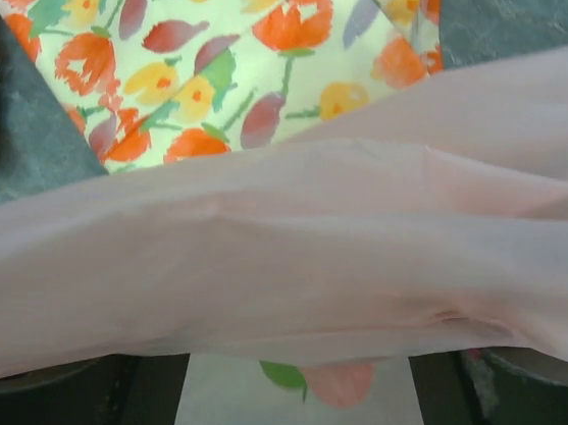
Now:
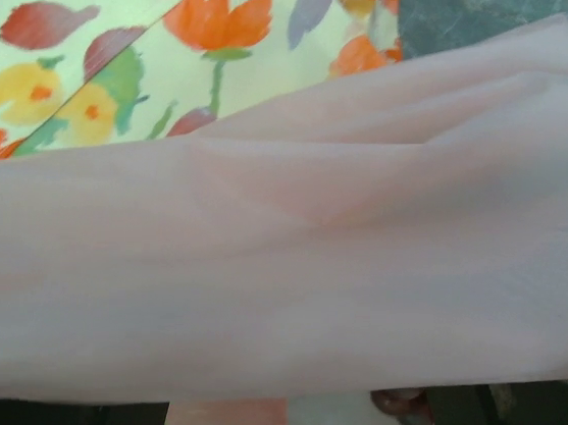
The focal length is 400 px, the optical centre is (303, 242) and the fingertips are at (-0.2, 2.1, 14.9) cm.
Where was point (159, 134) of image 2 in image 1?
[243, 111]
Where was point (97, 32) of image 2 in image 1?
[206, 39]
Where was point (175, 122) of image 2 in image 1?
[255, 103]
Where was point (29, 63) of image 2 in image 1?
[158, 62]
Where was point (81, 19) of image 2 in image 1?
[196, 31]
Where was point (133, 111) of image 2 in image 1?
[225, 95]
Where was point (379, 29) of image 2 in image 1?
[422, 35]
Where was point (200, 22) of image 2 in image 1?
[278, 31]
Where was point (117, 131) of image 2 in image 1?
[213, 110]
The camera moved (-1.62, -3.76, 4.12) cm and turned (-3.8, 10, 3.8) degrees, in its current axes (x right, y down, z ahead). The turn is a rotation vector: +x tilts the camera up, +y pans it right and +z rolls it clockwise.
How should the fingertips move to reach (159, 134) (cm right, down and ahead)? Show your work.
In image 1: (243, 111)
Lens distortion: small
With the camera's turn undone = (243, 111) rotated by (3.8, -10, -3.8) degrees = (156, 81)
Shift in y = 81 − 134 = -53 px
Pixels from centre = 81 − 242 = -161 px
Depth = (focal length × move down − pixels from centre × move ahead) / shift = (400 × (-3.76) − (-161) × 4.12) / (-53) = (-1504 − (-663.32)) / (-53) = -840.68 / (-53) = 15.9 cm
Right of the camera = (x − centre x) × depth / focal length = (159 − 303) × 15.9 / 400 = -5.7 cm
Down from the camera = (y − centre y) × depth / focal length = (134 − 242) × 15.9 / 400 = -4.3 cm
Offset = (right, down, depth) − fingertips = (-5.7, -4.3, 15.9) − (-0.2, 2.1, 14.9) = (-5.5, -6.4, 1.0) cm
Between the fingers? no
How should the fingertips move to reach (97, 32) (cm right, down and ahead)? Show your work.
In image 1: (206, 39)
Lens distortion: small
With the camera's turn undone = (206, 39) rotated by (3.8, -10, -3.8) degrees = (107, 0)
Shift in y = 0 − 32 = -32 px
Pixels from centre = 0 − 242 = -242 px
Depth = (focal length × move down − pixels from centre × move ahead) / shift = (400 × (-3.76) − (-242) × 4.12) / (-32) = (-1504 − (-997.04)) / (-32) = -506.96 / (-32) = 15.8 cm
Right of the camera ≈ -8.3 cm
Down from the camera ≈ -8.5 cm
Offset = (right, down, depth) − fingertips = (-8.3, -8.5, 15.8) − (-0.2, 2.1, 14.9) = (-8.1, -10.6, 0.9) cm
Between the fingers? no
